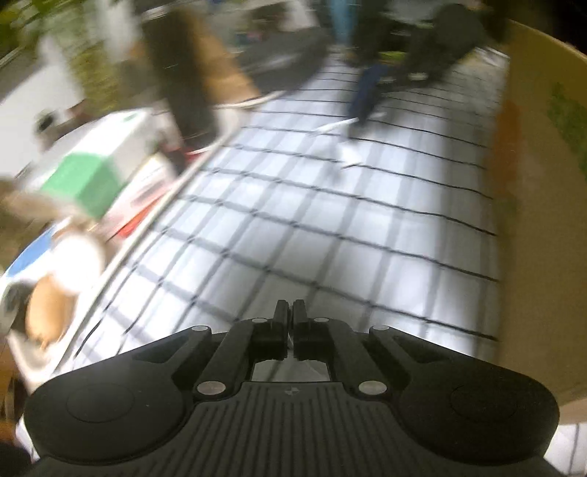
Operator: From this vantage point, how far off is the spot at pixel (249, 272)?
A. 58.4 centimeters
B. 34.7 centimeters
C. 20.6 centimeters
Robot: C
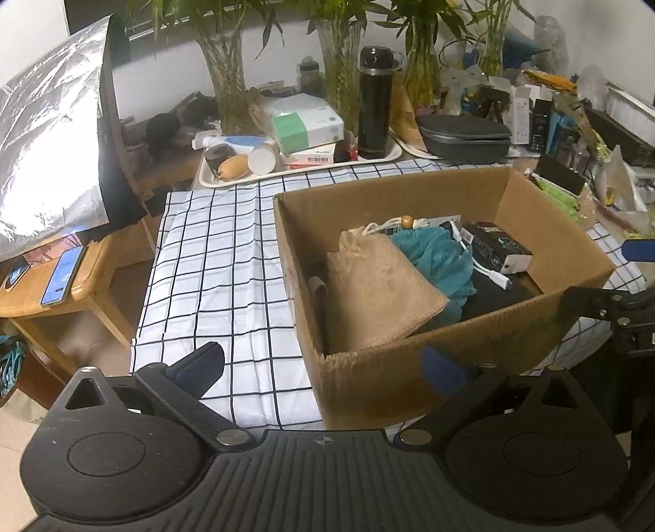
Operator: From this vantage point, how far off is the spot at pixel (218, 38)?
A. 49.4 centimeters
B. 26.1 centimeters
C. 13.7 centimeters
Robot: A
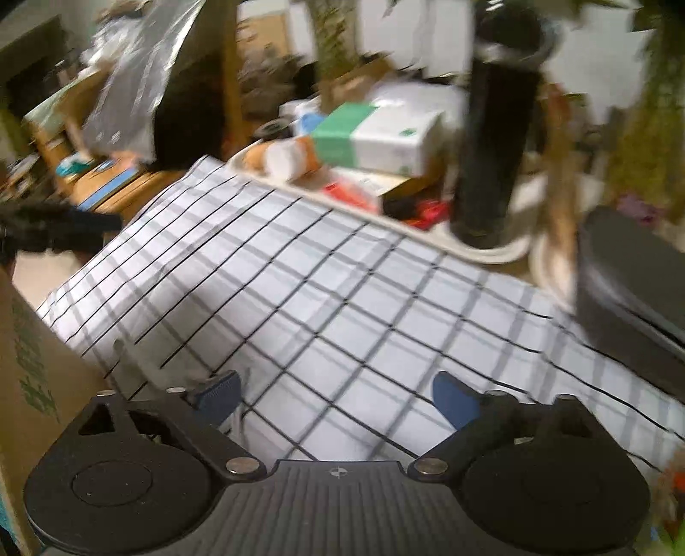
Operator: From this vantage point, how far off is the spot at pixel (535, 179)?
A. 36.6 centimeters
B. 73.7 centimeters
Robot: A
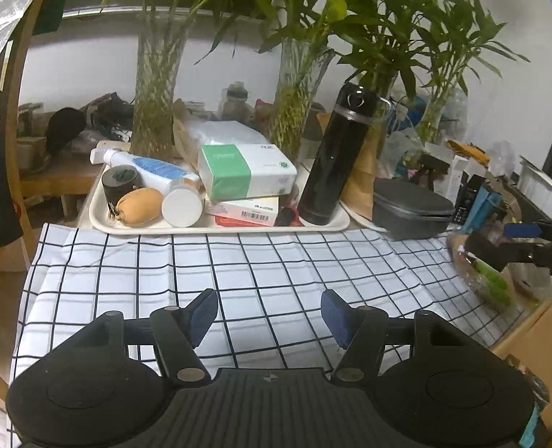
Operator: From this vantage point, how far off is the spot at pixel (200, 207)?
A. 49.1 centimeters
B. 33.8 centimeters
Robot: B
